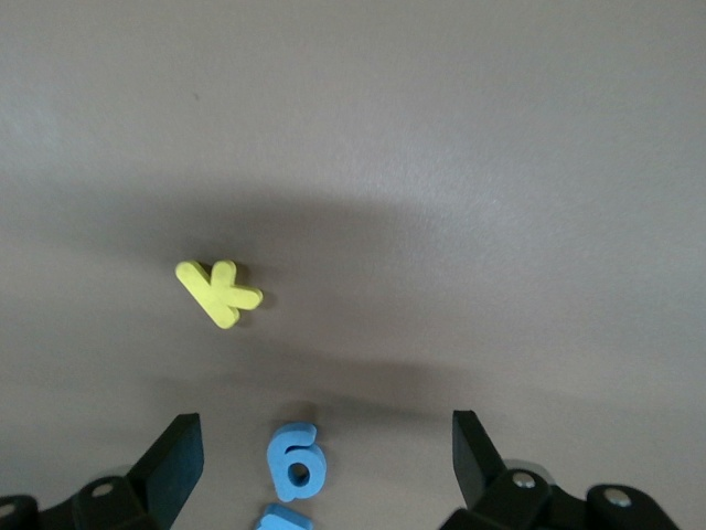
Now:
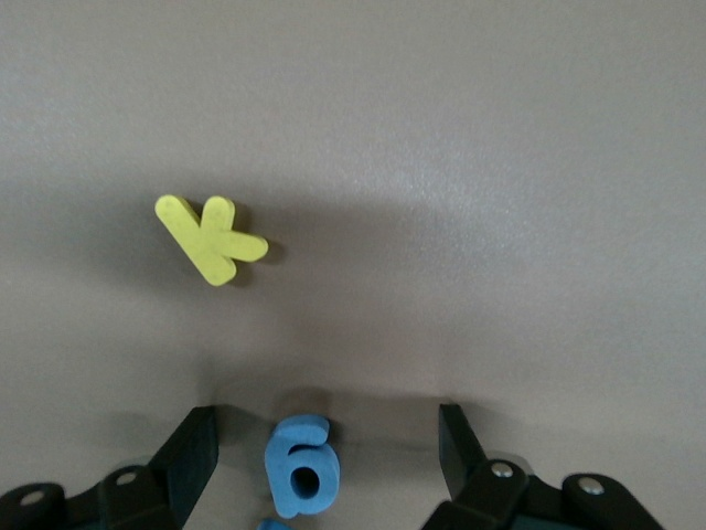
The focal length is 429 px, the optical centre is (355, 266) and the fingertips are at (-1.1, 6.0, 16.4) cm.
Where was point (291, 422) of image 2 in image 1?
[286, 429]
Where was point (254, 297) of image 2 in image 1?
[254, 333]
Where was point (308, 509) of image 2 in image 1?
[302, 494]
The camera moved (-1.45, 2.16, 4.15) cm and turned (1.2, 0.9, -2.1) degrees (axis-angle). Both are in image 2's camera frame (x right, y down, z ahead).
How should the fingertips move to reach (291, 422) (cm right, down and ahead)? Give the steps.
Match in image 1: (286, 429)
Lens distortion: small
With the camera's turn undone = (286, 429) rotated by (-1.2, -0.9, 2.1) degrees = (272, 437)
Parallax in x = 272 − 291 = -19 px
Pixels from centre = 272 − 355 = -83 px
Depth = (focal length × move right − pixels from centre × move ahead) / parallax = (429 × (-1.45) − (-83) × 4.15) / (-19) = (-622.05 − (-344.45)) / (-19) = -277.6 / (-19) = 14.6 cm
Right of the camera = (x − centre x) × depth / focal length = (291 − 355) × 14.6 / 429 = -2.2 cm
Down from the camera = (y − centre y) × depth / focal length = (422 − 266) × 14.6 / 429 = 5.3 cm
From the fingertips = (right, down, depth) − fingertips = (-2.2, 5.3, 14.6) − (-1.1, 6.0, 16.4) = (-1.1, -0.7, -1.8) cm
Between the fingers? yes
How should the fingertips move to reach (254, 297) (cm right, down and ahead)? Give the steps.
Match in image 1: (254, 333)
Lens distortion: small
With the camera's turn undone = (254, 333) rotated by (-1.2, -0.9, 2.1) degrees = (244, 339)
Parallax in y = 339 − 297 = 42 px
Pixels from centre = 339 − 266 = 73 px
Depth = (focal length × move down − pixels from centre × move ahead) / parallax = (429 × 2.16 − 73 × 4.15) / 42 = (926.64 − 302.95) / 42 = 623.69 / 42 = 14.8 cm
Right of the camera = (x − centre x) × depth / focal length = (254 − 355) × 14.8 / 429 = -3.5 cm
Down from the camera = (y − centre y) × depth / focal length = (297 − 266) × 14.8 / 429 = 1.1 cm
From the fingertips = (right, down, depth) − fingertips = (-3.5, 1.1, 14.8) − (-1.1, 6.0, 16.4) = (-2.4, -4.9, -1.6) cm
Between the fingers? no
